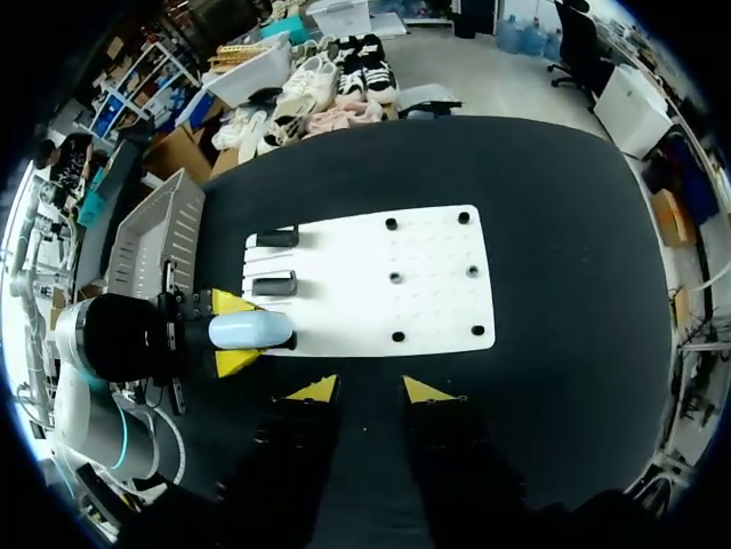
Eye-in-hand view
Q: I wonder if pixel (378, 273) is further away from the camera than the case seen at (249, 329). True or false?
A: true
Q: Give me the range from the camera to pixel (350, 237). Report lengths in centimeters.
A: Pixel (350, 237) sits about 26.9 centimeters away.
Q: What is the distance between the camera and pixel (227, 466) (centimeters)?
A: Somewhere near 26.1 centimeters.
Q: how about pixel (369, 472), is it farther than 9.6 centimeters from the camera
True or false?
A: true
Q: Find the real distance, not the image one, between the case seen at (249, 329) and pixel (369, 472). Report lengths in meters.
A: Just about 0.233 meters.
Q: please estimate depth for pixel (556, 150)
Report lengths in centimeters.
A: About 24.2 centimeters from the camera.
